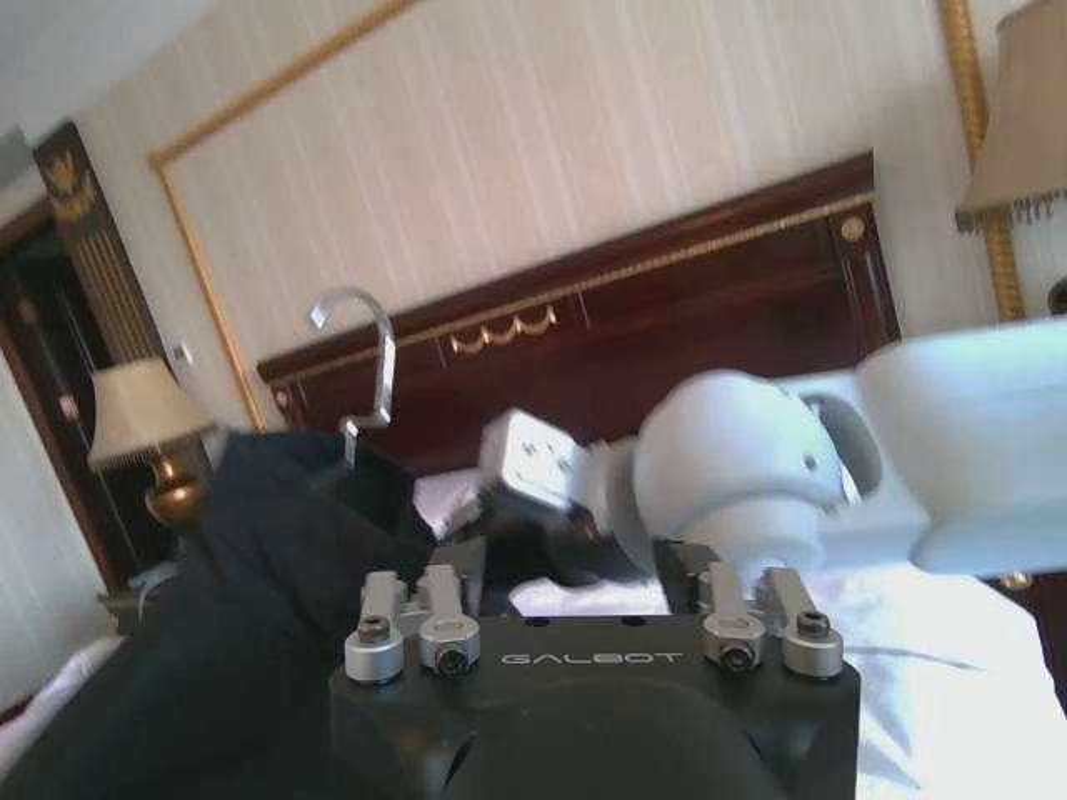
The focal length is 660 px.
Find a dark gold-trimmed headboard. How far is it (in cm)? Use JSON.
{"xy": [764, 284], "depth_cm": 151.8}
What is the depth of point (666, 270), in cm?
161.2
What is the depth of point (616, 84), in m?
1.588
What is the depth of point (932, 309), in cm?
141.6
